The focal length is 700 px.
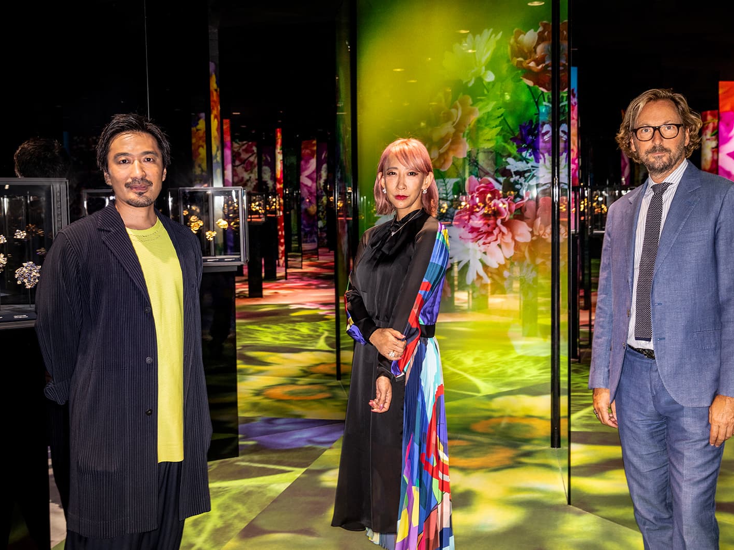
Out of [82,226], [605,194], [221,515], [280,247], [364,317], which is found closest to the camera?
[82,226]

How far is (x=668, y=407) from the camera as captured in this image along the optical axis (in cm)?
199

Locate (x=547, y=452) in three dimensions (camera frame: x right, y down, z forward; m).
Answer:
(1.05, 1.03, 4.05)

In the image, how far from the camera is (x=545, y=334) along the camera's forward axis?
4.12 meters

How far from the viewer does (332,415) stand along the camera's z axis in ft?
16.5

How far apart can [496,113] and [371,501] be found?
8.48ft

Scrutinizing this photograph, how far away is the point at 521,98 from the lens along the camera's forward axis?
414cm

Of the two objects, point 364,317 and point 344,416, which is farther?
point 344,416

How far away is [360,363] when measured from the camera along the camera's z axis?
255 cm

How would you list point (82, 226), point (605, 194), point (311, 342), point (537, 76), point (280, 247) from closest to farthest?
point (82, 226)
point (537, 76)
point (605, 194)
point (311, 342)
point (280, 247)

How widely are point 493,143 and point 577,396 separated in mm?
1969

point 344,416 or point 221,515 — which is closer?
point 221,515

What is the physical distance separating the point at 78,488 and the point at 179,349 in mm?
454

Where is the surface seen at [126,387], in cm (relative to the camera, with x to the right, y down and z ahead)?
(-65, 30, 189)

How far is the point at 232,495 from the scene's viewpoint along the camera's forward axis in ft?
11.5

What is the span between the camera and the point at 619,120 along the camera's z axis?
162 inches

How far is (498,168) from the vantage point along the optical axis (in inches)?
166

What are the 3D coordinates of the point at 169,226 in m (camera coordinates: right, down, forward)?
(-0.60, -0.15, 2.12)

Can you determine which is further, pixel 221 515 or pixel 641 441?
pixel 221 515

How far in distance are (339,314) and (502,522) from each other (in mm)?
2908

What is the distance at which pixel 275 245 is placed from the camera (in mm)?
12986

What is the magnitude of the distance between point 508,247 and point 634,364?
87.0 inches

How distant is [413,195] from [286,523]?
1.63 meters
